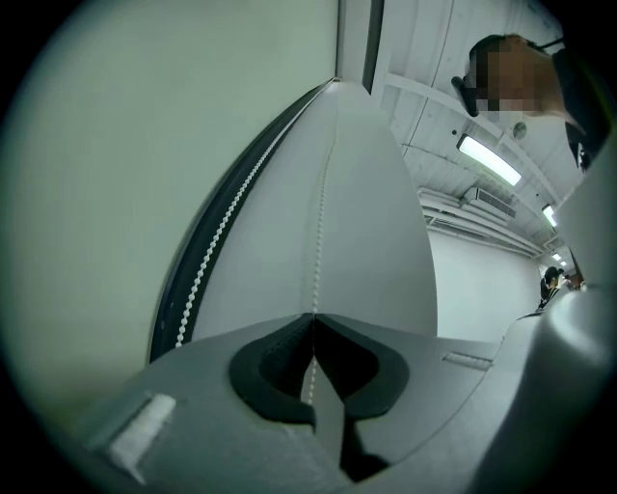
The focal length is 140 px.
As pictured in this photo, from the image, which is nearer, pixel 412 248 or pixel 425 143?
pixel 412 248

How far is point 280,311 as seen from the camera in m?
0.121

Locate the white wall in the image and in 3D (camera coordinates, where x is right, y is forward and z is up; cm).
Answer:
(376, 222), at (7.4, 15.1, 2.4)

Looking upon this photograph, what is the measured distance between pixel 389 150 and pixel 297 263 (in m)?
0.254

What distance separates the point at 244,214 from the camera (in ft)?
0.531

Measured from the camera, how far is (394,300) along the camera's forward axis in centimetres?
12.0

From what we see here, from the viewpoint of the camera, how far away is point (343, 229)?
15.2 cm

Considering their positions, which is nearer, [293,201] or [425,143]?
[293,201]

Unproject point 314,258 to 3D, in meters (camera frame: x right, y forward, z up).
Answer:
(0.006, 0.143, -0.013)

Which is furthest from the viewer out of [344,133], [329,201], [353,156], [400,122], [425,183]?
[425,183]

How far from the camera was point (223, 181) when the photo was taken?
147mm

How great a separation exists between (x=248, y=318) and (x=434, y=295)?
0.180 meters

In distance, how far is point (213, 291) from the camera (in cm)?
12.2

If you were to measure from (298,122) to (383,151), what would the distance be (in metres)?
0.213

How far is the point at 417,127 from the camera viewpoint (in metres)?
1.046

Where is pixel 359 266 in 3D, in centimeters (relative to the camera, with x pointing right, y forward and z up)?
(4.8, 13.4, -2.1)

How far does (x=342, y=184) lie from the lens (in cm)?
17.6

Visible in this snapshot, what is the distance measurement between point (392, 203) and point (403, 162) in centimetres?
11.3

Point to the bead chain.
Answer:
[318,257]
